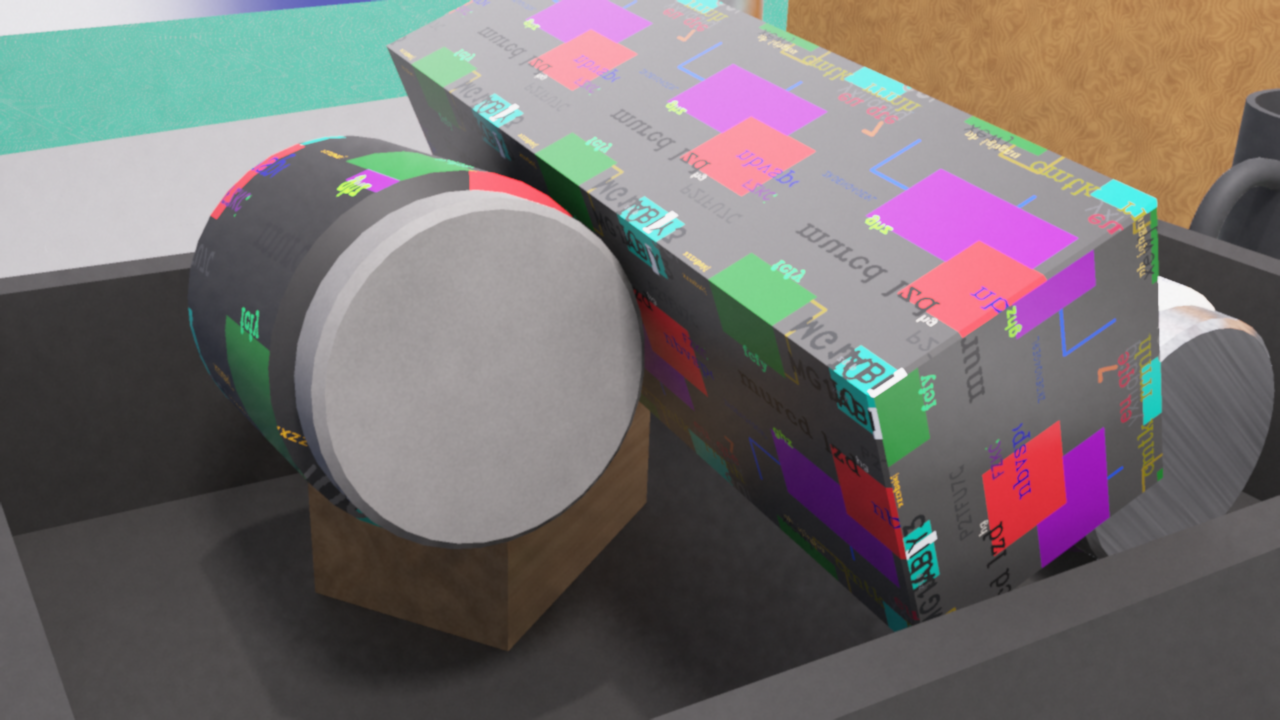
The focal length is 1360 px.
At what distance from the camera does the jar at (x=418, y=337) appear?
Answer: Approximately 10.4 inches.
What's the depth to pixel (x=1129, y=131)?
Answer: Approximately 38.7 inches.
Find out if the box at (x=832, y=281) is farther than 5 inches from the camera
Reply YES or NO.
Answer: YES.
